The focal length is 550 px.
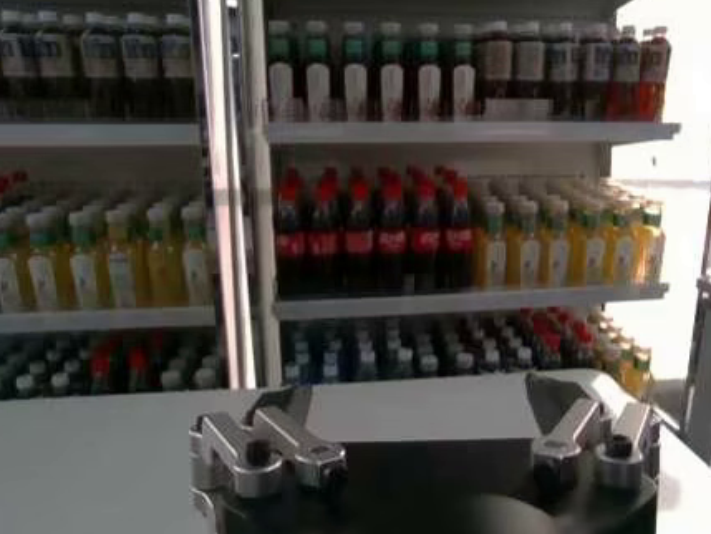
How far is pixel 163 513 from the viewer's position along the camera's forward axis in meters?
0.338

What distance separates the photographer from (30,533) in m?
0.329

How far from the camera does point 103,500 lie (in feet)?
1.154

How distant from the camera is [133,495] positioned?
35.5 cm

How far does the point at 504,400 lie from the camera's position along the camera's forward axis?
1.465 ft

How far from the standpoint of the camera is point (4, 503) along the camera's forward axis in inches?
13.93

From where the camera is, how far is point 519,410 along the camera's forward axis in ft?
1.412

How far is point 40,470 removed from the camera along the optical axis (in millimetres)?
384
